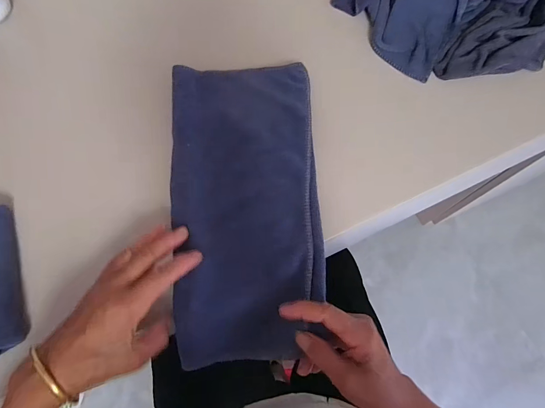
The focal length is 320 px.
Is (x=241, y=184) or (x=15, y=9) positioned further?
(x=15, y=9)

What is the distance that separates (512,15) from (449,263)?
0.82 metres

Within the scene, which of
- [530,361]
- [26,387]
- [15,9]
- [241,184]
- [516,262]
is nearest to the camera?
[26,387]

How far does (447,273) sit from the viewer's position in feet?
3.43

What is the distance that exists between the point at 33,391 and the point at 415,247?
104.6 cm

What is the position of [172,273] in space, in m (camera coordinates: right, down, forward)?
(-0.095, 0.066, 0.304)

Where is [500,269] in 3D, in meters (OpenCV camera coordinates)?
(0.753, 0.215, 1.052)

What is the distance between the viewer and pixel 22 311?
336mm

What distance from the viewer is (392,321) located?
1001 mm

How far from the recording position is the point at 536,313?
1.01 meters

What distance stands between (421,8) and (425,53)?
0.06 meters

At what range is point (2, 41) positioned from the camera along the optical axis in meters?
0.52

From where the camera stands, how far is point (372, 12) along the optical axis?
0.44m

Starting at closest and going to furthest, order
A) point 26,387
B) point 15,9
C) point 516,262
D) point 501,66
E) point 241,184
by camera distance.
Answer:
point 26,387
point 241,184
point 501,66
point 15,9
point 516,262

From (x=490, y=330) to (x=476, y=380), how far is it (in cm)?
15.9

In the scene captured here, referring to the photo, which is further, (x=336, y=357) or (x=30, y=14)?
(x=30, y=14)

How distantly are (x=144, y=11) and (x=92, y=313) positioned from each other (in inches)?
19.46

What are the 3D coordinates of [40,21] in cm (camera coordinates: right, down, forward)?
(-38.5, -30.3, 52.7)

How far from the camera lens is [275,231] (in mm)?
342

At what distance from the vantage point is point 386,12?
0.43m

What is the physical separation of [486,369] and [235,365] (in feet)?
2.96

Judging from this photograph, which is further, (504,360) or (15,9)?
(504,360)

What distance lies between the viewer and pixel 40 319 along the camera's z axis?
33.9cm
